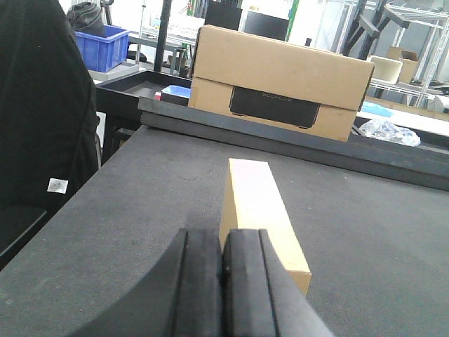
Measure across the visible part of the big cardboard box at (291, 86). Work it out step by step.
Physical span: about 47.4 cm
Edge pixels: (194, 65), (361, 102)
Apparent span = sqrt((361 - 194)^2 + (102 - 65)^2) = 171 px
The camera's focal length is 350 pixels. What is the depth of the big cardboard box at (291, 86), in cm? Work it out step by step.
Depth = focal length * physical span / apparent span = 350 * 47.4 / 171 = 97.0 cm
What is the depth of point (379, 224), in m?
0.69
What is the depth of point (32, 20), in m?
0.77
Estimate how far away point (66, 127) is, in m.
0.83
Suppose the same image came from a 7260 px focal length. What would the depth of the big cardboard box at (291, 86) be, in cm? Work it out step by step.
Depth = focal length * physical span / apparent span = 7260 * 47.4 / 171 = 2012.4 cm
